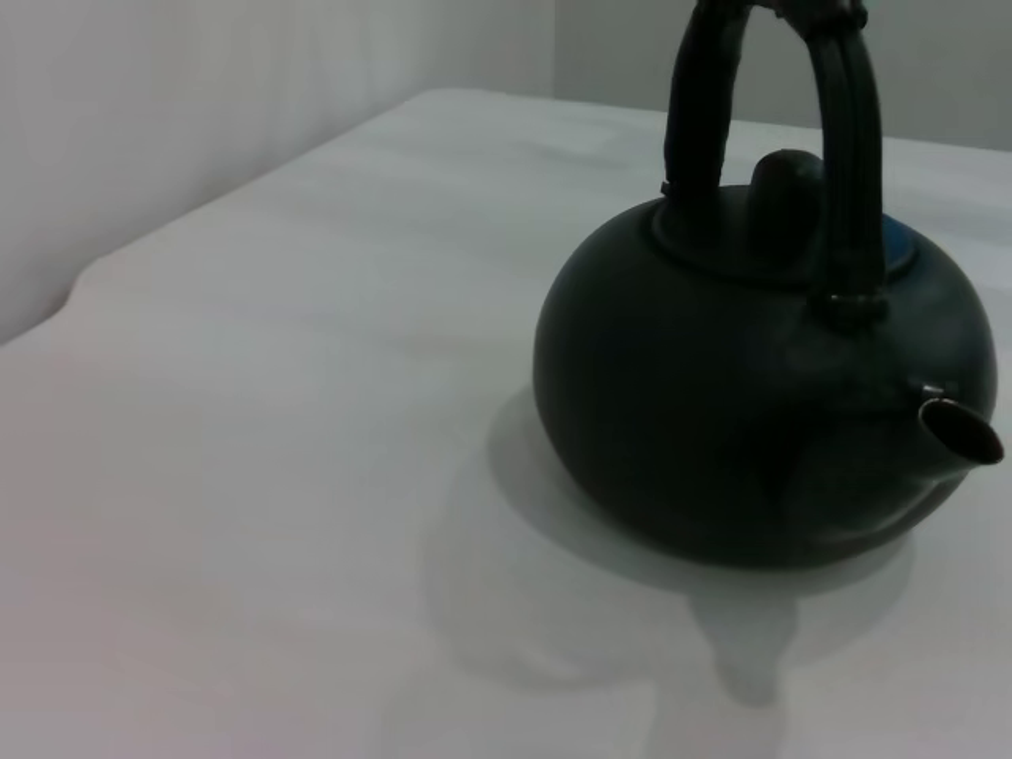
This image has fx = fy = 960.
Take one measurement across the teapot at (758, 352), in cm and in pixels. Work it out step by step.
True size ≈ 13.7 cm
Edge pixels: (667, 121), (839, 558)
Size in the image = √((839 − 667)² + (558 − 121)²) = 470 px
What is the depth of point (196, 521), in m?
0.300
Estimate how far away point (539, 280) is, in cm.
45.6
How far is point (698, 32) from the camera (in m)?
0.274
